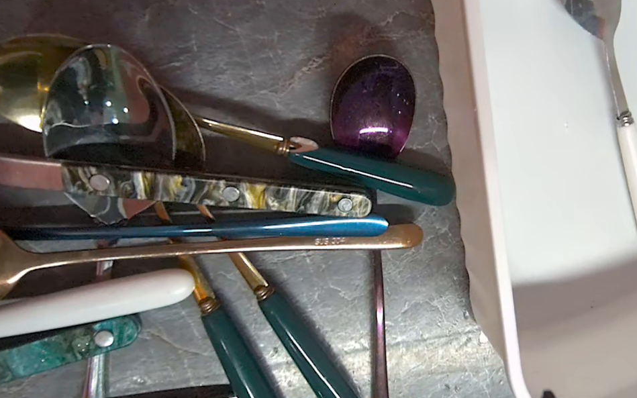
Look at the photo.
1. What distance separates point (386, 80) from the camera?
About 0.182m from the camera.
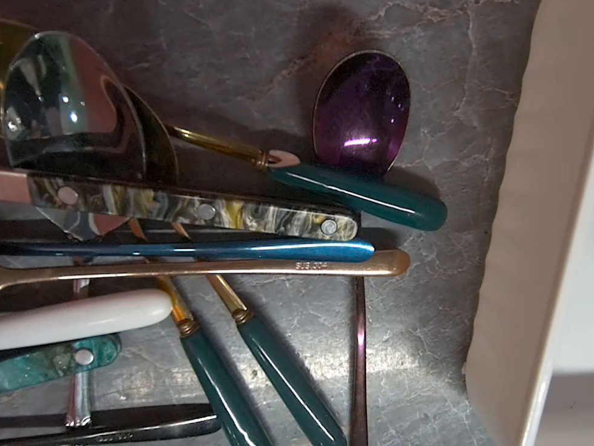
2. What distance separates point (457, 280) from the camera?
About 0.195m from the camera.
